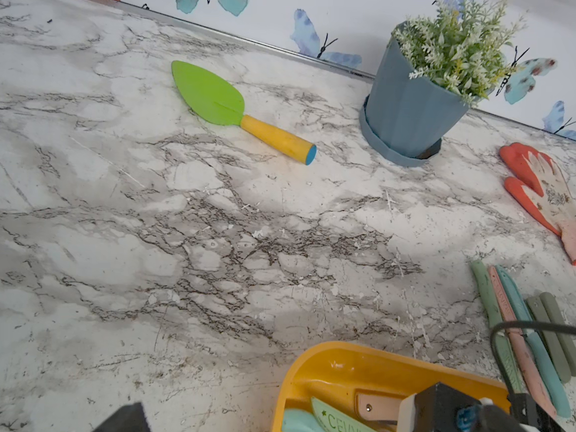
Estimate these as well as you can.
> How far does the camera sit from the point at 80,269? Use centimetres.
About 30.0 cm.
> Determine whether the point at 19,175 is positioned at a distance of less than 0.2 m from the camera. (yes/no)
No.
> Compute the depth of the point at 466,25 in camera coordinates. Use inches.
About 15.3 in.
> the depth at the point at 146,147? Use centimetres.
About 38.4 cm.
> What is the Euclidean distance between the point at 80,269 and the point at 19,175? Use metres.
About 0.112 m.
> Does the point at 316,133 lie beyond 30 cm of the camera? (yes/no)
Yes.
